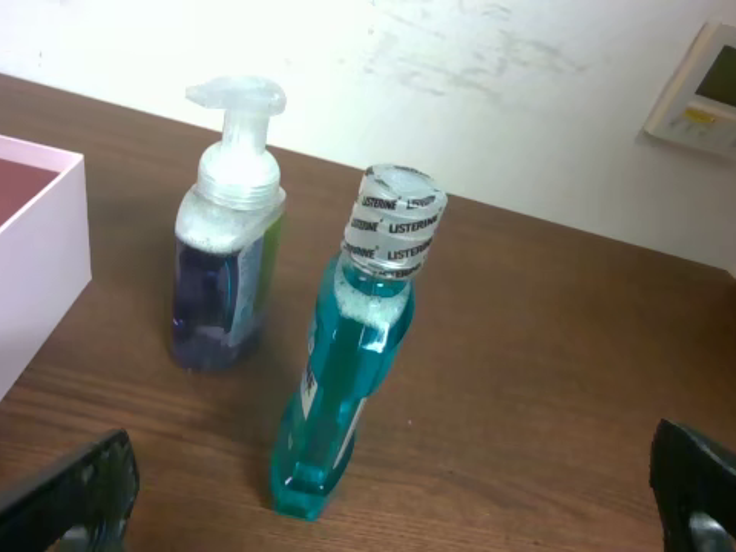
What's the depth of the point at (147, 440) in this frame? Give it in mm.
262 mm
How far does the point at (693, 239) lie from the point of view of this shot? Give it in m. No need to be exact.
0.67 m
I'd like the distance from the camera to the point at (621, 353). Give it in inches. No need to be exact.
18 in
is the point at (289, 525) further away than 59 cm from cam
no
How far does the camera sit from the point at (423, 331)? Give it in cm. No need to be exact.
40 cm
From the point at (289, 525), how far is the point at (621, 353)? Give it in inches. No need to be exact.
14 in
